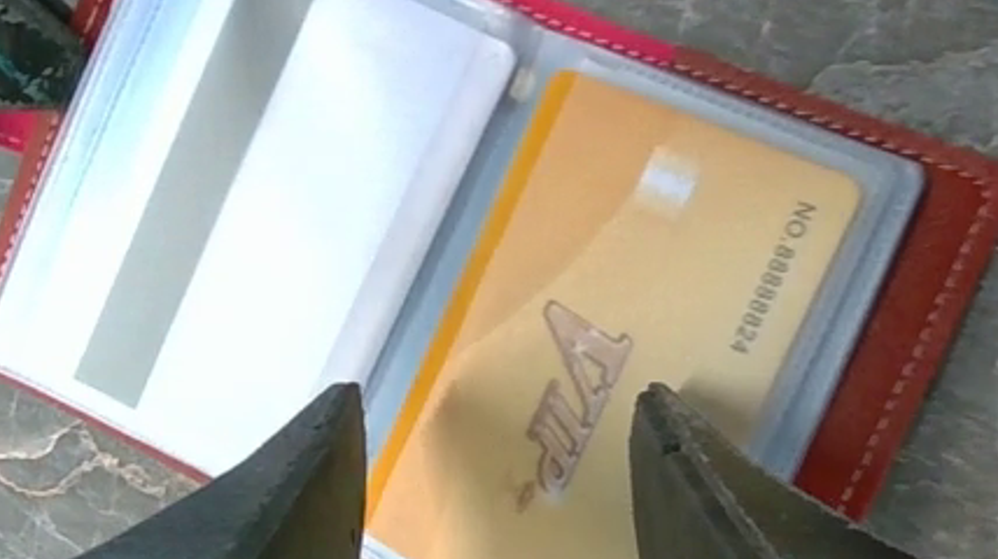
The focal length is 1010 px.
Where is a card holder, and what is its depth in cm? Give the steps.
Pixel: (385, 180)
Edge pixels: (31, 135), (884, 470)
Apparent size = sqrt((884 - 31)**2 + (470 - 135)**2) = 916 px
Actual size ~ 15.4 cm
Distance from the camera = focal length * actual size / apparent size = 1010 * 15.4 / 916 = 17.0 cm
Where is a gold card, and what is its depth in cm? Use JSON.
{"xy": [661, 238], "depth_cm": 15.6}
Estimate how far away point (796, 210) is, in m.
0.15
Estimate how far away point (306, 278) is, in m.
0.17
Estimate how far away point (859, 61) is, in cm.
16.1
